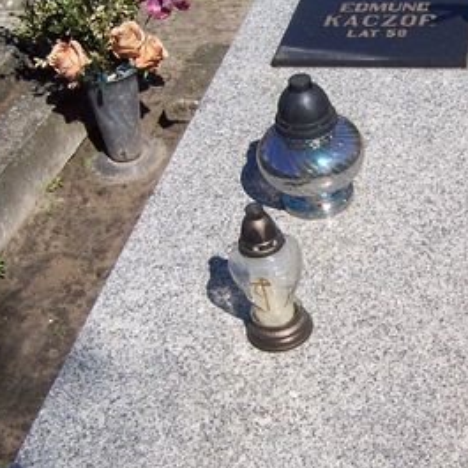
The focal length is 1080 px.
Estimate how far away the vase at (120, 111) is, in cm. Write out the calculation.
Edges: (109, 74), (127, 163)
Actual size ≈ 20.2 cm
Size in pixels = √((127 - 109)² + (163 - 74)²) = 91 px
Depth = focal length · actual size / size in pixels = 1080 · 20.2 / 91 = 239.7 cm
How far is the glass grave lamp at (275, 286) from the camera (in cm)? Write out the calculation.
Edges: (249, 202), (289, 350)
Actual size ≈ 23.8 cm
Size in pixels = √((289 - 249)² + (350 - 202)²) = 153 px
Depth = focal length · actual size / size in pixels = 1080 · 23.8 / 153 = 168.0 cm
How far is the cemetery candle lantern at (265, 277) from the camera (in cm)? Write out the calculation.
Edges: (249, 202), (289, 350)
Actual size ≈ 23.8 cm
Size in pixels = √((289 - 249)² + (350 - 202)²) = 153 px
Depth = focal length · actual size / size in pixels = 1080 · 23.8 / 153 = 168.0 cm
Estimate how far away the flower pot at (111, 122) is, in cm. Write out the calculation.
Edges: (110, 73), (122, 163)
Actual size ≈ 20.2 cm
Size in pixels = √((122 - 110)² + (163 - 73)²) = 91 px
Depth = focal length · actual size / size in pixels = 1080 · 20.2 / 91 = 239.7 cm
